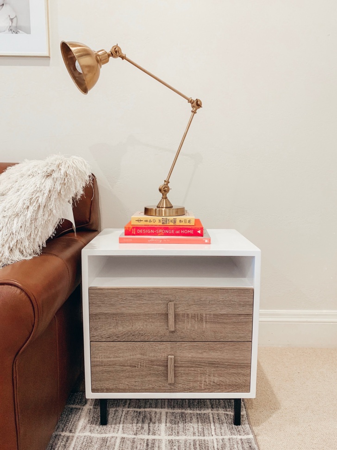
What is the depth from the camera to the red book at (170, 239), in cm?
107.8
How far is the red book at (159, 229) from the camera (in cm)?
111.7
